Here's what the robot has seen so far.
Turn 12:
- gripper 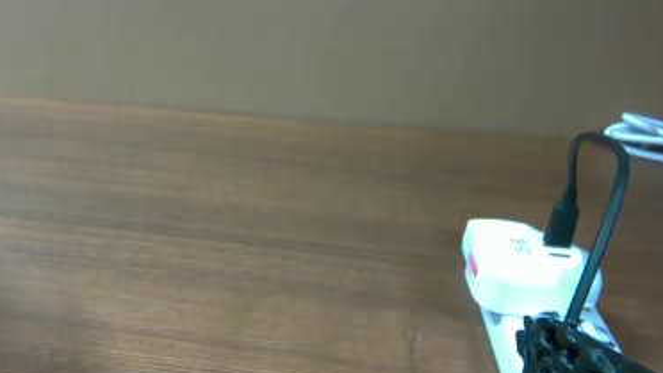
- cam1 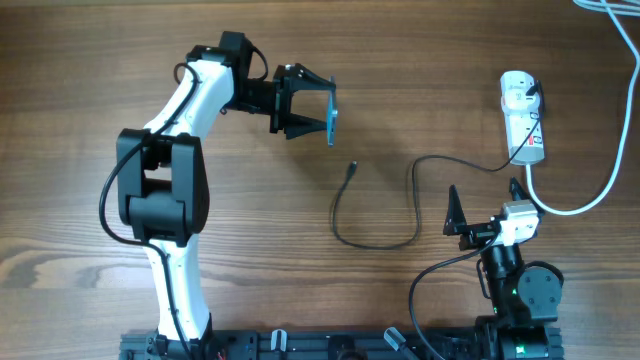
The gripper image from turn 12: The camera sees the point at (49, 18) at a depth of 57.5 cm.
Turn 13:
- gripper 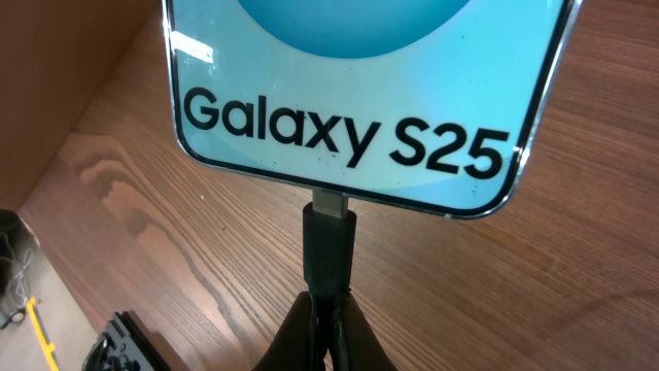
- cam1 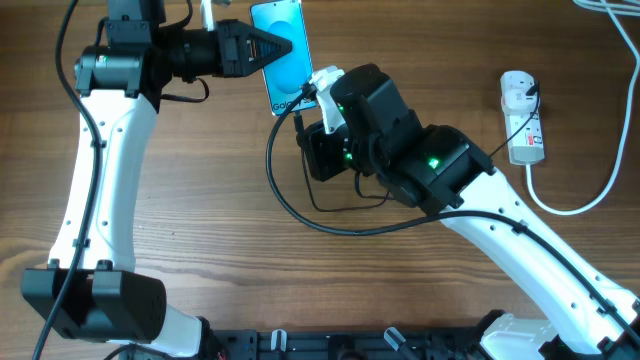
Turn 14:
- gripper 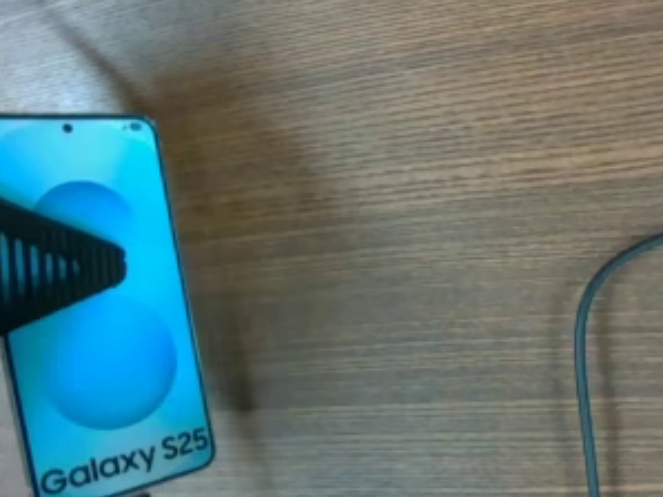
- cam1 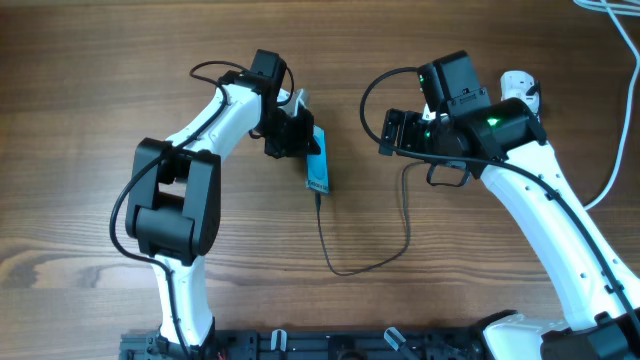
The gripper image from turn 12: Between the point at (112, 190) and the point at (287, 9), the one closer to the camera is the point at (112, 190).
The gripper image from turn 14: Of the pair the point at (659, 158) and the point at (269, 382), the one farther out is the point at (269, 382).
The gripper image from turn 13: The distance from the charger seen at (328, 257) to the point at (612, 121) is 38.1 cm.
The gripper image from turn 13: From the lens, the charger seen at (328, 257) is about 8.4 cm away.
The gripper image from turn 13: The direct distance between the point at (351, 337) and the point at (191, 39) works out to 6.8 cm.
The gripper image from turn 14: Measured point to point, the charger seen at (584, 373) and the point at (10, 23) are 29.9 cm apart.
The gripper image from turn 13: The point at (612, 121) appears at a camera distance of 32.7 cm.
